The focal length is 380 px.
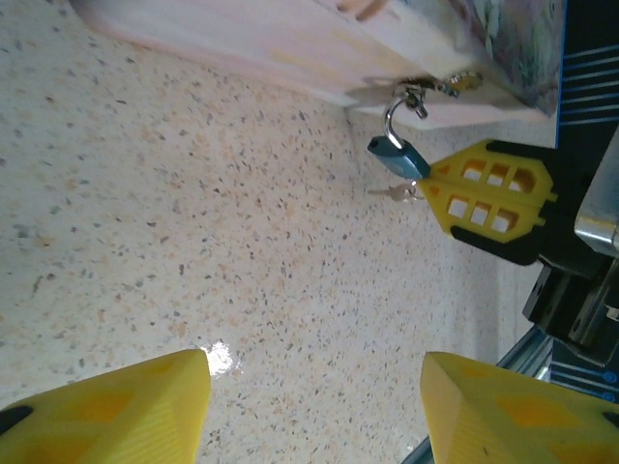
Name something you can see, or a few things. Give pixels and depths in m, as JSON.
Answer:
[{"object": "bare speckled table", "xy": [145, 193], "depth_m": 0.138}]

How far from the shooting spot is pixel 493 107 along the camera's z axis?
0.652 feet

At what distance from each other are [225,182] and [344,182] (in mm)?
82

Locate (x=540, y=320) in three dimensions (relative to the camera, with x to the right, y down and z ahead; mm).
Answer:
(110, 43, 178)

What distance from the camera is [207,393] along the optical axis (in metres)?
0.093

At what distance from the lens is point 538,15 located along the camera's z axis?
0.624 ft

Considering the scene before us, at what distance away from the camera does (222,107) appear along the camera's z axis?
0.159 metres

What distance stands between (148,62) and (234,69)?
0.034 meters

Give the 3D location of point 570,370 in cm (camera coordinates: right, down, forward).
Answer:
(46.5, 24.9, 66.4)

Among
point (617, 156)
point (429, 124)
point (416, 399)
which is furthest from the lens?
point (416, 399)

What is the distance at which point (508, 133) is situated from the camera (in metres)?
0.430

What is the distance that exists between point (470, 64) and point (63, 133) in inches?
5.54

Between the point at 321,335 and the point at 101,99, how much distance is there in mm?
158

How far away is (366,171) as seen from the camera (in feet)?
0.773

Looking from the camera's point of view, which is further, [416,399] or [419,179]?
[416,399]

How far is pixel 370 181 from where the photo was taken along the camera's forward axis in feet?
0.787

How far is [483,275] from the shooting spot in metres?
0.402

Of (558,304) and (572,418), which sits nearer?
(572,418)
